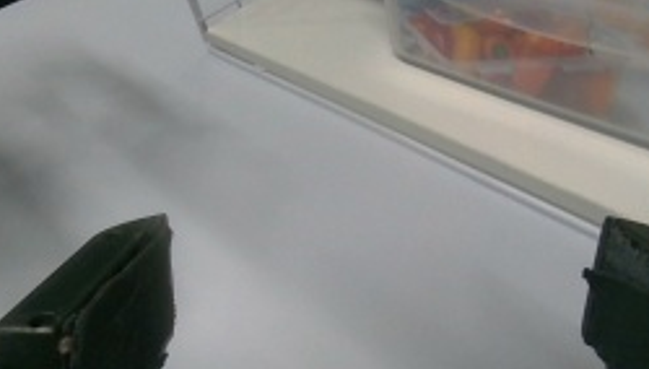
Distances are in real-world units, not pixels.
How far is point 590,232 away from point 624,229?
116 millimetres

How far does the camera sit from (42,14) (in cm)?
43.7

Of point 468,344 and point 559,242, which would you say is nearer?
point 468,344

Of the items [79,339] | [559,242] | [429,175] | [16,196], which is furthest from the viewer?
[16,196]

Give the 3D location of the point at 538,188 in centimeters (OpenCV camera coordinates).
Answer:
(7.8, 0.2, 20.5)

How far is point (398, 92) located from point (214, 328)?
0.133m

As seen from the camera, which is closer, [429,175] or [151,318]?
[151,318]

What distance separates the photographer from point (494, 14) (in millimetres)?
217

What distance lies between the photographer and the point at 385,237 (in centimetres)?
21.3

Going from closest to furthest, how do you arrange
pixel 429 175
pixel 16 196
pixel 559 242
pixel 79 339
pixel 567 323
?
pixel 79 339 → pixel 567 323 → pixel 559 242 → pixel 429 175 → pixel 16 196

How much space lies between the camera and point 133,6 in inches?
16.42

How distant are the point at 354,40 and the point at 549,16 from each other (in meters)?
0.118

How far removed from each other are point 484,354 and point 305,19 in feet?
0.726

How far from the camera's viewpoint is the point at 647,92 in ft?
0.622

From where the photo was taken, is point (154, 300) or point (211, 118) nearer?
point (154, 300)

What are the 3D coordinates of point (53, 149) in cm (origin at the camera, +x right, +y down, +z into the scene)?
(-14.3, -1.8, 29.9)

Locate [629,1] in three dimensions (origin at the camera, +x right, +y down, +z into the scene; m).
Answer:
(0.094, -0.056, 0.178)

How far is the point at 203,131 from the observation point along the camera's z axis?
0.941 feet

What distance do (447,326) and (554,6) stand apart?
0.114 metres

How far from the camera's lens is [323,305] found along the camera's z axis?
0.196m

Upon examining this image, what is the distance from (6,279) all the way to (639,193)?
0.247m

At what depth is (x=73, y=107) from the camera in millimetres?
326

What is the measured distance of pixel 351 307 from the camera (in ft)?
0.633
